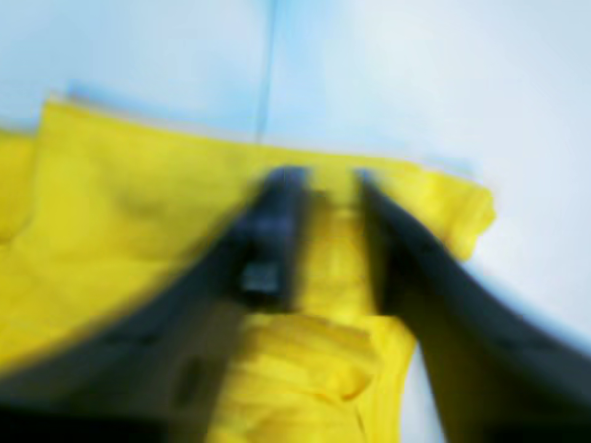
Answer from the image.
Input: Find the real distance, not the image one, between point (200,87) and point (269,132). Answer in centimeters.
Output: 4.6 centimetres.
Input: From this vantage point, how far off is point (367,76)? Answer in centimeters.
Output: 17.2 centimetres.
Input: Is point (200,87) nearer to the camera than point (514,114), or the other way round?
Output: Point (514,114).
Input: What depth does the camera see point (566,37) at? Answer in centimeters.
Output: 14.9 centimetres.
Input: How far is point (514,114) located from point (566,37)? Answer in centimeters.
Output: 4.1 centimetres.
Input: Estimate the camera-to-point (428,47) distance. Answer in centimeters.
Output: 16.3 centimetres.
